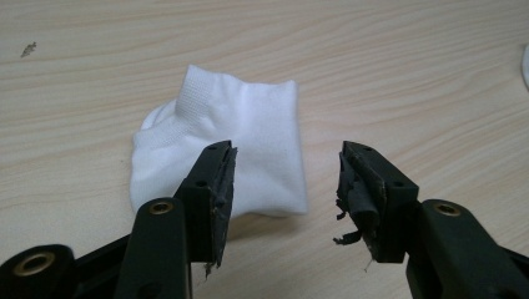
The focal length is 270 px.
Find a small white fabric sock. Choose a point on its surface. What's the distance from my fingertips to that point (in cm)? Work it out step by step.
Where the fingertips would meet: pixel (287, 167), depth: about 11.4 cm
Small white fabric sock: pixel (225, 109), depth: about 14.3 cm
Ahead = object depth - fingertip depth = 14.3 - 11.4 = 2.9 cm
Right of the fingertips: about -3.0 cm
Down from the fingertips: about -2.9 cm
Total distance = sqrt(ahead^2 + right^2 + down^2) = sqrt(2.9^2 + (-3.0)^2 + (-2.9)^2) = 5.1 cm
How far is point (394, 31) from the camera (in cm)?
25.7
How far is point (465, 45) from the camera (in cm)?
26.1
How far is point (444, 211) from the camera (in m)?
0.07
